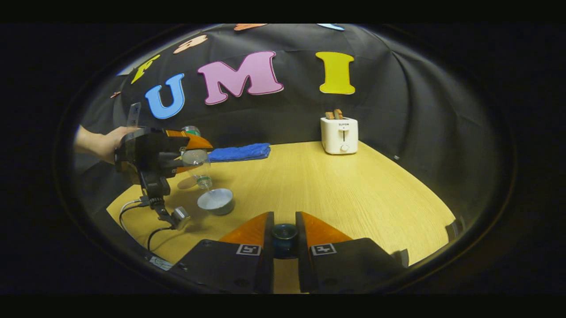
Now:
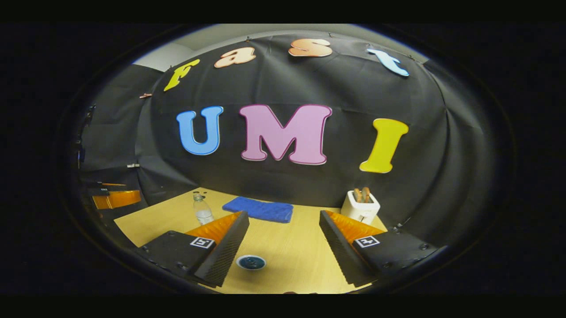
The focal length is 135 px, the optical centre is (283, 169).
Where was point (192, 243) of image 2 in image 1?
on the gripper
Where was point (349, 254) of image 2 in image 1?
on the gripper
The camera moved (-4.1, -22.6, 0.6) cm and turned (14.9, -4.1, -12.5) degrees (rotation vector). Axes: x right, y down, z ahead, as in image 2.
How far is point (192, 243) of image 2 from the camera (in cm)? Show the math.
Match in image 1: it moves with the camera, so can't triangulate
Depth ≈ 5.9 cm
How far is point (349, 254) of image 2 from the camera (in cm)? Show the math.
Match in image 1: it moves with the camera, so can't triangulate
Depth ≈ 6.0 cm
